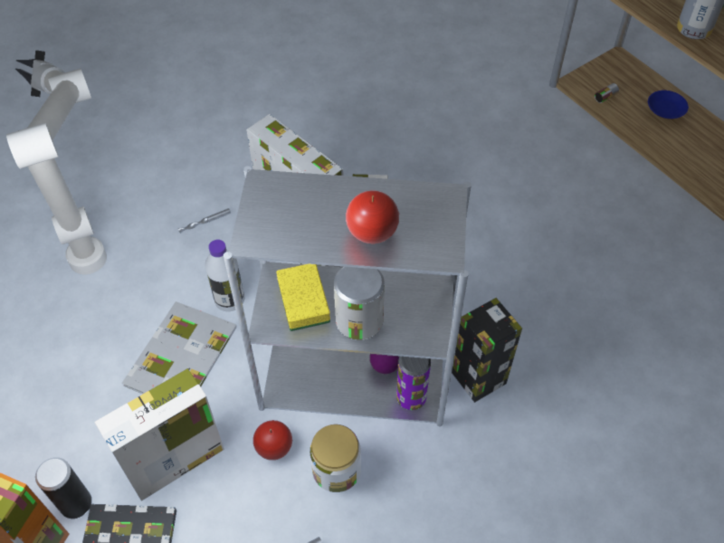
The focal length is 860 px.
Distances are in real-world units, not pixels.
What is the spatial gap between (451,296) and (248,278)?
18.60 inches

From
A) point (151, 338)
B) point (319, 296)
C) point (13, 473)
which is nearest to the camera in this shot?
point (319, 296)

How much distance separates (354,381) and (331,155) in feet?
1.812

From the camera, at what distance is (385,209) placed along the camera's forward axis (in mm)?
1105

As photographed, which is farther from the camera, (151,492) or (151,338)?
(151,338)

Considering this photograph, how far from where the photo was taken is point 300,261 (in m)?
1.134

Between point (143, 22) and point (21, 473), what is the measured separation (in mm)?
1162

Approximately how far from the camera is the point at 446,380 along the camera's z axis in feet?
4.439

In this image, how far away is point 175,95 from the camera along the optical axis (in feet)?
6.444

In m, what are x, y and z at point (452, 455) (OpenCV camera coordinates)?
(0.154, 0.313, 1.461)

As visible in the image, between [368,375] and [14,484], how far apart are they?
24.11 inches

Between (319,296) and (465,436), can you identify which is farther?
(465,436)

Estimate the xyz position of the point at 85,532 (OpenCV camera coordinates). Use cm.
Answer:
(-44.0, 41.6, 137.1)

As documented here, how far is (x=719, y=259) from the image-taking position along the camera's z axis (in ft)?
5.560

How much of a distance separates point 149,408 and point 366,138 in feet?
2.755

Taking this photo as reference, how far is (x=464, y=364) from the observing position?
58.07 inches

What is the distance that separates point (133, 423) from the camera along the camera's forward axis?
127.7 centimetres

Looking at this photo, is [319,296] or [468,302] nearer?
[319,296]

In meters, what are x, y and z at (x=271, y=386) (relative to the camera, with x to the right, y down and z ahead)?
(-0.160, 0.205, 1.531)

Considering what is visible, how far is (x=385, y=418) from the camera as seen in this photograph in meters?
1.499

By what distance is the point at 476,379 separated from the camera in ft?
4.787

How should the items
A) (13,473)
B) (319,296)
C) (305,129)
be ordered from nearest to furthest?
(319,296) → (13,473) → (305,129)

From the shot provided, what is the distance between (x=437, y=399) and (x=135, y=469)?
20.63 inches
